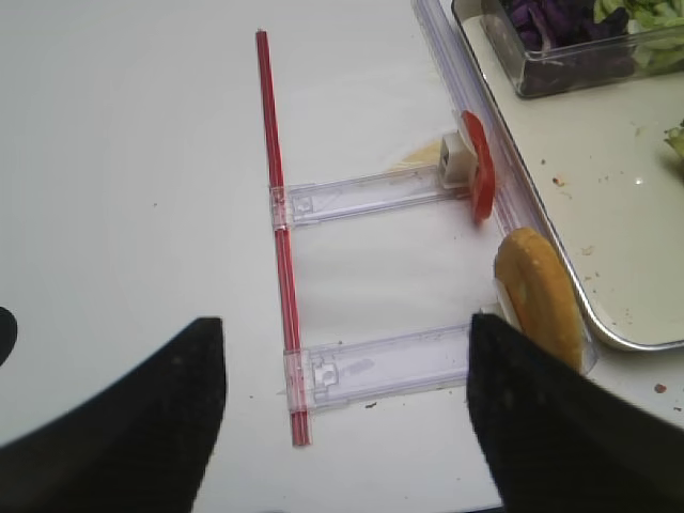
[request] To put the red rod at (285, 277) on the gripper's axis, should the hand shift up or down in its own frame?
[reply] Down
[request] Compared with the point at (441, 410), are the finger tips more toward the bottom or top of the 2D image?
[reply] Top
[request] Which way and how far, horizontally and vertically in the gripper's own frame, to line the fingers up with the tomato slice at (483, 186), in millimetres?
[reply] Right by 93 millimetres and down by 27 millimetres
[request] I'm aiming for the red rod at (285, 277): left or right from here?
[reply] Left
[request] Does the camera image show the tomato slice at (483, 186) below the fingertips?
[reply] No
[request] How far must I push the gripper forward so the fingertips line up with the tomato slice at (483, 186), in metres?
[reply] 0.227 metres
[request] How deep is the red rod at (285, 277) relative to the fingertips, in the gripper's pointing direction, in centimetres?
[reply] 22.4 centimetres
